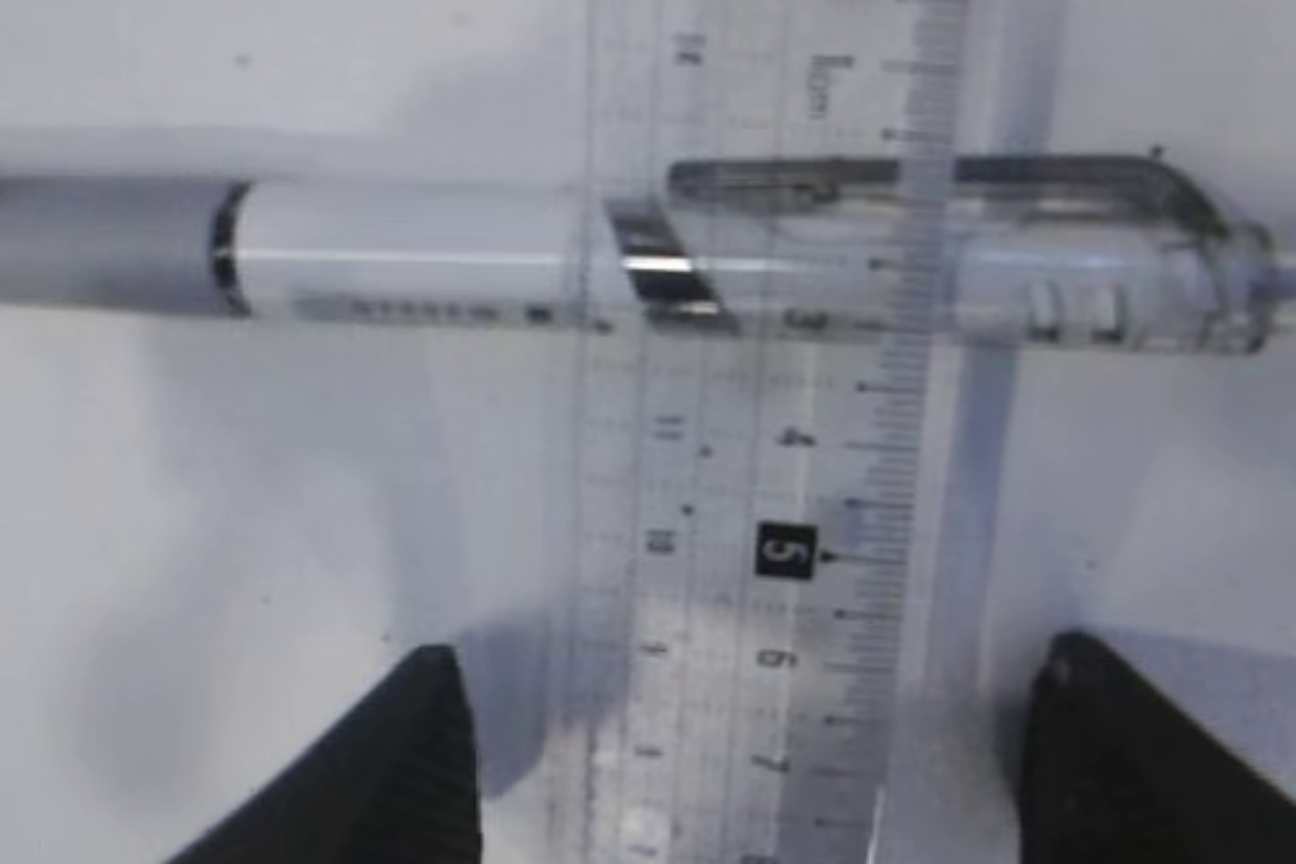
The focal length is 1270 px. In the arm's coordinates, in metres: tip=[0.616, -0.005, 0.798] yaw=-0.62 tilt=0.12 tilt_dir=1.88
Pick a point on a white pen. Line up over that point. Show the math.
White pen: at (1074, 252)
Going straight down, the gripper lands at: (743, 677)
Offset right in the image ≈ 0.027 m
Offset up in the image ≈ 0.043 m
Image right, in the arm's axes = (cos(yaw), sin(yaw)) = (cos(-0.62), sin(-0.62)) = (0.814, -0.581)
Image up, in the arm's axes = (-sin(yaw), cos(yaw)) = (0.581, 0.814)
Move = offset right × image right + offset up × image up = 0.027 × (0.814, -0.581) + 0.043 × (0.581, 0.814) = (0.047, 0.019) m
Target = tip + move = (0.616, -0.005) + (0.047, 0.019) = (0.663, 0.014) m
Distance to move = √(0.047² + 0.019²) = 0.051 m
Lined up before moving (within 0.02 m)? 0.051 ≥ 0.02, so no
